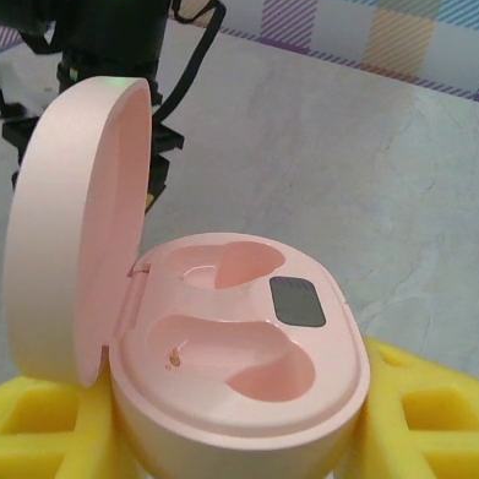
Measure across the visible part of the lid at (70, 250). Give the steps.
Real size ≈ 4.2 cm
Edges: (47, 378), (102, 78)
Apparent size = √((102 - 47)² + (378 - 78)²) = 305 px
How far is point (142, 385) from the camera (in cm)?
6.2
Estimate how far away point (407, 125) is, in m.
0.595
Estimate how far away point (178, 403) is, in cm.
5.9
